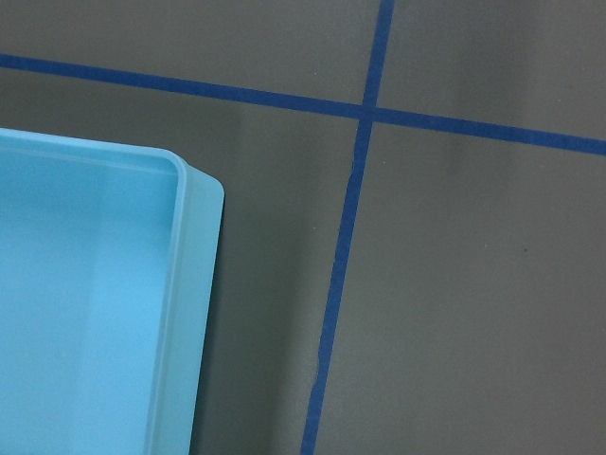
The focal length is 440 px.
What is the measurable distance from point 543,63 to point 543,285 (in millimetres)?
159

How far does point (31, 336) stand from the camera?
1.161 ft

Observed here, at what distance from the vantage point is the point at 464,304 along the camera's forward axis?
0.323m

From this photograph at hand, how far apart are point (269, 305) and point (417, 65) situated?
21.0 cm

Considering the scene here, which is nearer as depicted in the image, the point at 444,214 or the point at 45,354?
the point at 444,214

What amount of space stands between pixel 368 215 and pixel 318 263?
2.05 inches

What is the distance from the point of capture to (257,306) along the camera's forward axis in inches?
13.30

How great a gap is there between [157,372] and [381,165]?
0.205 meters

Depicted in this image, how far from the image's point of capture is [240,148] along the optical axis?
1.098 feet

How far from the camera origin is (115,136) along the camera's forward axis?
1.128 feet

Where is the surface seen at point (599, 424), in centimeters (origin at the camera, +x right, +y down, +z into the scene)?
(21.7, 14.5, 31.7)

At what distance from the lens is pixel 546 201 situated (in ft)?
1.033

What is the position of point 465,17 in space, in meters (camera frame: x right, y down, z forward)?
(0.117, -0.151, 0.315)

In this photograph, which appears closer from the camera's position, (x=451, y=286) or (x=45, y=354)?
(x=451, y=286)

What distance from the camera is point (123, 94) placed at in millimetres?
342

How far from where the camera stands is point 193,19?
33.4 centimetres

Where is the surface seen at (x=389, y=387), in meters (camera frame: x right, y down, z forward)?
(0.065, 0.122, 0.331)

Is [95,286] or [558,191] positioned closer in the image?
[558,191]

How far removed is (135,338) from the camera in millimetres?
346

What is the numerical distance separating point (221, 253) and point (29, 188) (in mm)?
164

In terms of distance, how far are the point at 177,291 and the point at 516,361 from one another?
24.8cm
